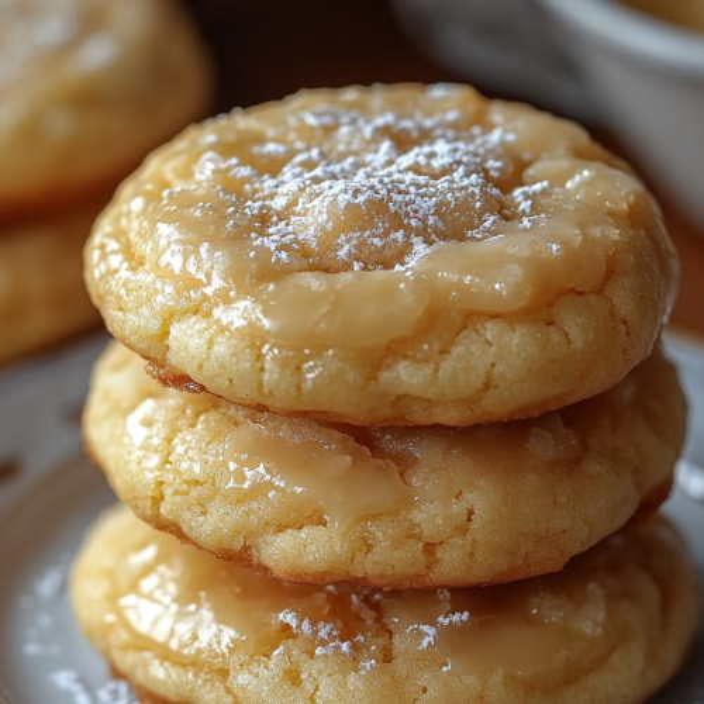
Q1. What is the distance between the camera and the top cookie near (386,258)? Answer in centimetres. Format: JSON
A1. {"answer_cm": 18.3}

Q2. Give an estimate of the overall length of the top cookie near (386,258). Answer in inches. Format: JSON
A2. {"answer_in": 2.7}

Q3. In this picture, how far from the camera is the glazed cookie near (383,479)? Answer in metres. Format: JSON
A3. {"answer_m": 0.184}

